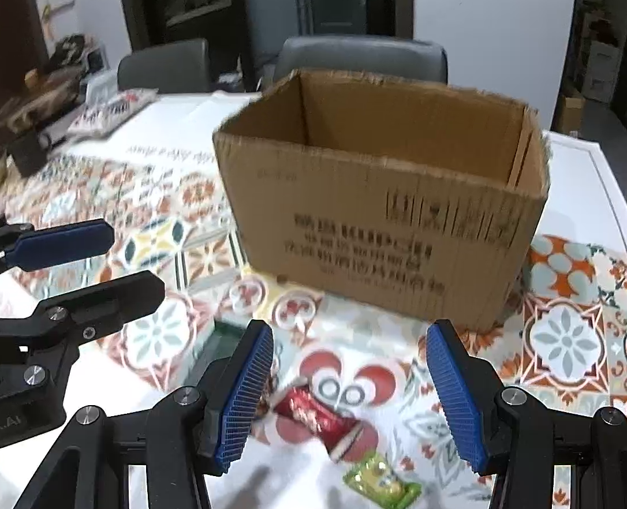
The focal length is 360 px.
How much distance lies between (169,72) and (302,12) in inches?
31.35

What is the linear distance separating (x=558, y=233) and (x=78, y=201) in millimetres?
701

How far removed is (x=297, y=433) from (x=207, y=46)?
941mm

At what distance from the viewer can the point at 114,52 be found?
165.8 cm

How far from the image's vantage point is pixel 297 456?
226 millimetres

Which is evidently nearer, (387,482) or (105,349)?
(387,482)

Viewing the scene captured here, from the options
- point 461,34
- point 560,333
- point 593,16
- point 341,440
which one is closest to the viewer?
point 341,440

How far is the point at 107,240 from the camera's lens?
15.9cm

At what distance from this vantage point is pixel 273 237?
0.965 feet

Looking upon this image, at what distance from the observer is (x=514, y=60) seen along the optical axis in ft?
3.33

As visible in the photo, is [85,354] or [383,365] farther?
[85,354]

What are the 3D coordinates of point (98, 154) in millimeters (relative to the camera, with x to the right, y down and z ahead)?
(-449, -195, 617)

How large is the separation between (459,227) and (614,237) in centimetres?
30.4

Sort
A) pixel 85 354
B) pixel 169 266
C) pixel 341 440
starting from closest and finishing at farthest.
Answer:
pixel 341 440 → pixel 85 354 → pixel 169 266

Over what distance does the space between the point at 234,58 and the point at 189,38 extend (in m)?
0.56

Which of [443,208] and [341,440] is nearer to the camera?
[443,208]

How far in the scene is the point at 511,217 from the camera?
17.8cm

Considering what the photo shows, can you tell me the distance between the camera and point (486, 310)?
24.6cm

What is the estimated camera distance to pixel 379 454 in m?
0.21

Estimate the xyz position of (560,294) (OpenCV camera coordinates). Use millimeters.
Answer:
(238, 43, 286)

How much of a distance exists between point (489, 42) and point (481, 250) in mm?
1228

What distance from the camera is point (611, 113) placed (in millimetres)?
2133

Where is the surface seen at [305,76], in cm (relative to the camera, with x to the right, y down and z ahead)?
(-1.1, -17.8, 32.7)
